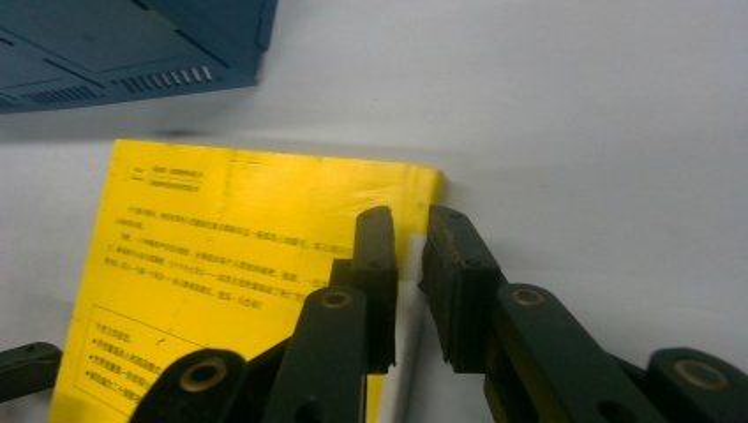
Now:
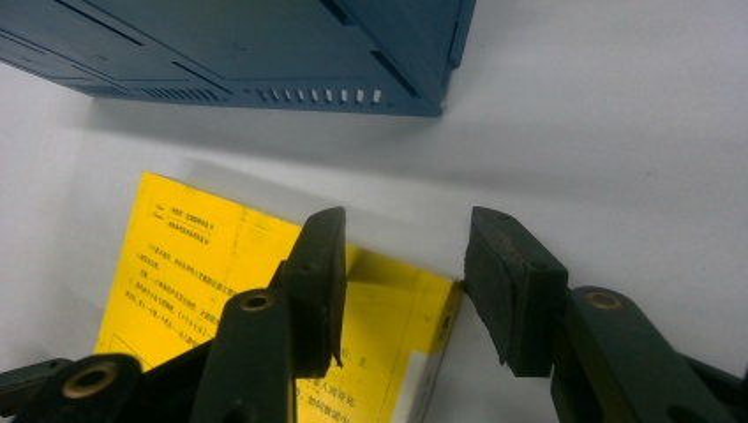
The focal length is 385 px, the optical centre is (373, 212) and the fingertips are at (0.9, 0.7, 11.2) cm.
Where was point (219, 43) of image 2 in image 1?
[71, 34]
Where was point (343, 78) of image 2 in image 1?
[172, 58]
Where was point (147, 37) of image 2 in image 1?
[13, 36]
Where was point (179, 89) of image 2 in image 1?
[59, 89]
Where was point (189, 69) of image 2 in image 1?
[60, 65]
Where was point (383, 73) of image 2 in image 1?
[195, 49]
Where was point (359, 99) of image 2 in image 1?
[197, 78]
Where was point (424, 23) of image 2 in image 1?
[222, 15]
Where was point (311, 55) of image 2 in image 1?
[140, 38]
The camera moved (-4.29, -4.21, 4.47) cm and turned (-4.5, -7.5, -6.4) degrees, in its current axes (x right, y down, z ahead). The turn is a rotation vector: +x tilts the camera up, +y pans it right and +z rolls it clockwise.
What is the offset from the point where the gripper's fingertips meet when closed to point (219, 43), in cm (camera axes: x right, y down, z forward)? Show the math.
Same point in image 1: (71, 34)
Lens distortion: small
With the camera's turn undone = (71, 34) rotated by (4.5, 7.5, 6.4) degrees = (156, -16)
Shift in x = 156 − 219 = -63 px
Pixels from centre = 156 − 373 = -217 px
Depth = (focal length × move right − pixels from centre × move ahead) / shift = (385 × (-4.29) − (-217) × 4.47) / (-63) = (-1651.65 − (-969.99)) / (-63) = -681.66 / (-63) = 10.8 cm
Right of the camera = (x − centre x) × depth / focal length = (219 − 373) × 10.8 / 385 = -4.3 cm
Down from the camera = (y − centre y) × depth / focal length = (43 − 212) × 10.8 / 385 = -4.7 cm
From the fingertips = (right, down, depth) − fingertips = (-4.3, -4.7, 10.8) − (0.9, 0.7, 11.2) = (-5.2, -5.4, -0.4) cm
Between the fingers? no
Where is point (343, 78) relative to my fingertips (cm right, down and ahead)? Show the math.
Same point in image 1: (172, 58)
Lens distortion: small
With the camera's turn undone = (172, 58) rotated by (4.5, 7.5, 6.4) degrees = (246, 13)
Shift in x = 246 − 343 = -97 px
Pixels from centre = 246 − 373 = -127 px
Depth = (focal length × move right − pixels from centre × move ahead) / shift = (385 × (-4.29) − (-127) × 4.47) / (-97) = (-1651.65 − (-567.69)) / (-97) = -1083.96 / (-97) = 11.2 cm
Right of the camera = (x − centre x) × depth / focal length = (343 − 373) × 11.2 / 385 = -0.9 cm
Down from the camera = (y − centre y) × depth / focal length = (78 − 212) × 11.2 / 385 = -3.9 cm
From the fingertips = (right, down, depth) − fingertips = (-0.9, -3.9, 11.2) − (0.9, 0.7, 11.2) = (-1.8, -4.6, 0.0) cm
Between the fingers? no
